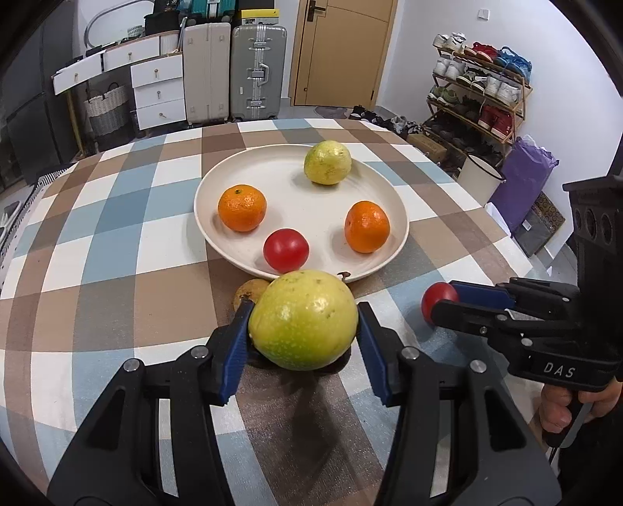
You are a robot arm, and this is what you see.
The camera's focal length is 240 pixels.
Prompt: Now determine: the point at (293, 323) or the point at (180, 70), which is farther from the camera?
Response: the point at (180, 70)

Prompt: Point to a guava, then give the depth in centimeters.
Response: (304, 319), 9.4 centimetres

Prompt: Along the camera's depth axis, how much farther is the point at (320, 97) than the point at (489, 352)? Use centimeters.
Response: 208.3 centimetres

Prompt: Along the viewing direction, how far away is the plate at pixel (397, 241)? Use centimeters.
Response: 22.1 centimetres

